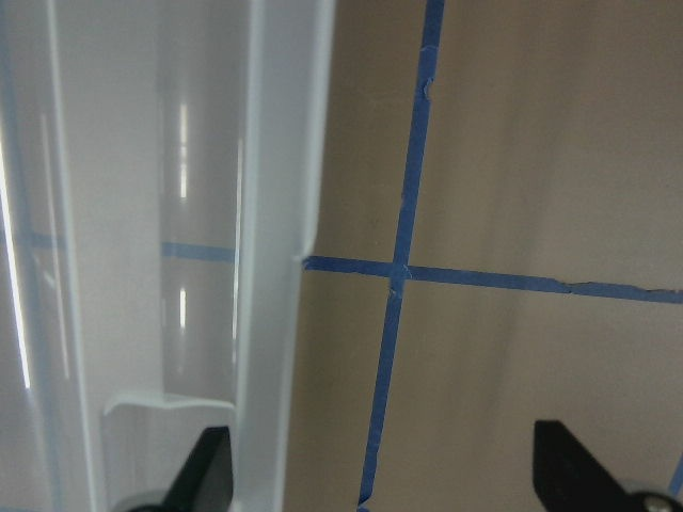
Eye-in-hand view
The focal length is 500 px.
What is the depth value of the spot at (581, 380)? 0.354 m, roughly.
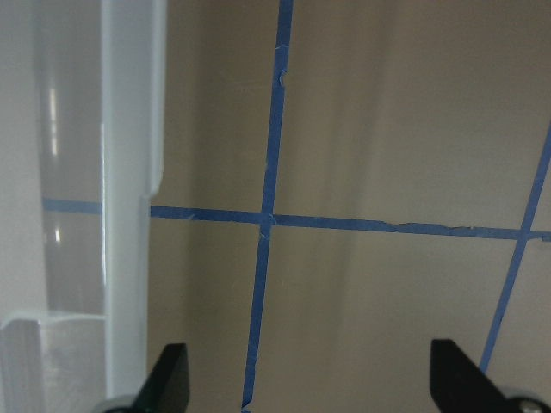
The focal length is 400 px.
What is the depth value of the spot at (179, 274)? 0.347 m, roughly.
